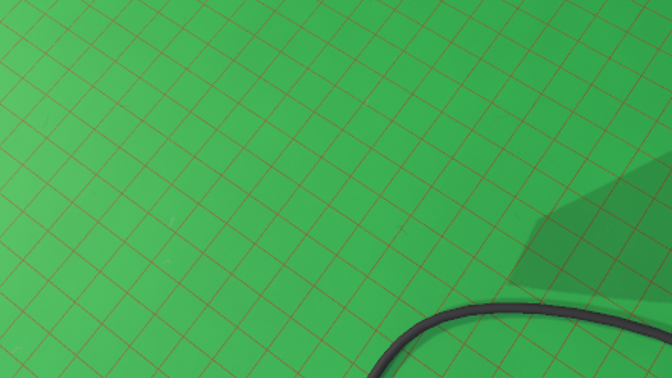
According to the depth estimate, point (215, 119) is 24.4 centimetres from the camera.
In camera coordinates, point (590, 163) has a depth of 22.2 centimetres.
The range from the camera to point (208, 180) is 23.6 centimetres.
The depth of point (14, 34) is 26.6 centimetres.
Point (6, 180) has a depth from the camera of 24.5 centimetres.
